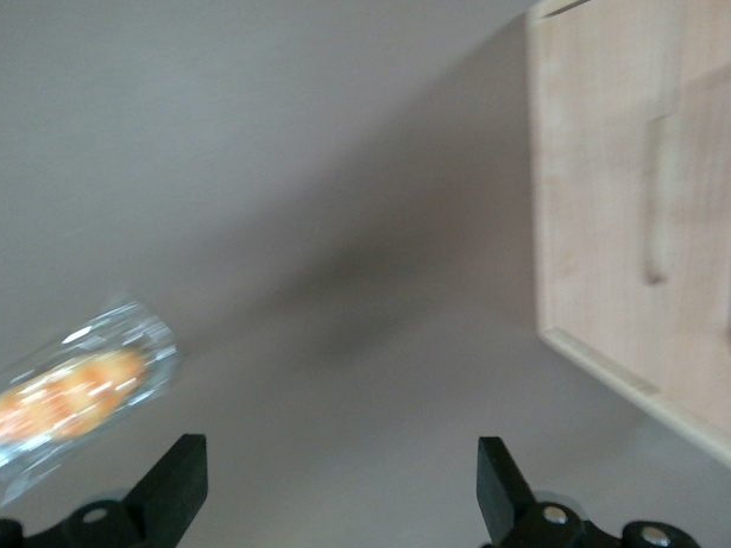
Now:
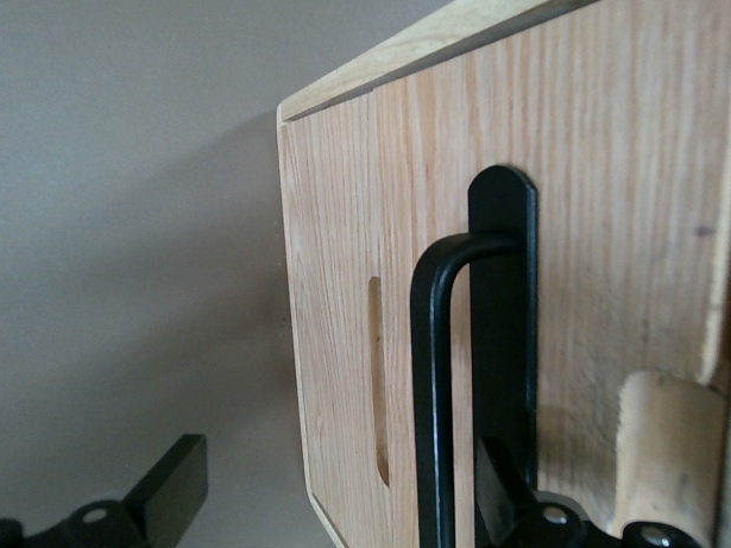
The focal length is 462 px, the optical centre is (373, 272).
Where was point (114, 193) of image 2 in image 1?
[421, 87]
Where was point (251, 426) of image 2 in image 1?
[506, 273]
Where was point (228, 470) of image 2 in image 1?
[489, 306]
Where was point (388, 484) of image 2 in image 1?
[653, 286]
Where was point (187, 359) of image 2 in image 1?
[464, 217]
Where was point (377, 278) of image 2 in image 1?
[656, 119]
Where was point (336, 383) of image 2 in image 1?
[597, 221]
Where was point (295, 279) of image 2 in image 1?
[547, 151]
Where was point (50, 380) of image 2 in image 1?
[381, 227]
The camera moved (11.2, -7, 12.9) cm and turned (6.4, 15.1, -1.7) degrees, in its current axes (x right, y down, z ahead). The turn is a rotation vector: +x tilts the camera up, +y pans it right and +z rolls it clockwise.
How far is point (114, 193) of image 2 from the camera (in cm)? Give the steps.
Same point in image 1: (421, 87)
Lens distortion: small
With the camera's turn undone = (421, 87) rotated by (-6.4, -15.1, 1.7) degrees = (303, 144)
Parallax in x = 303 - 114 = 189 px
Pixels from centre = 303 - 373 = -70 px
Depth = (focal length * move right - pixels from centre * move ahead) / parallax = (462 * 11.2 - (-70) * 12.9) / 189 = (5174.4 - (-903)) / 189 = 6077.4 / 189 = 32.2 cm
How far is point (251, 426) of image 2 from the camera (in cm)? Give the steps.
Same point in image 1: (506, 273)
Lens distortion: small
With the camera's turn undone = (506, 273) rotated by (-6.4, -15.1, 1.7) degrees = (380, 326)
Parallax in x = 380 - 251 = 129 px
Pixels from centre = 380 - 373 = 7 px
Depth = (focal length * move right - pixels from centre * move ahead) / parallax = (462 * 11.2 - 7 * 12.9) / 129 = (5174.4 - 90.3) / 129 = 5084.1 / 129 = 39.4 cm
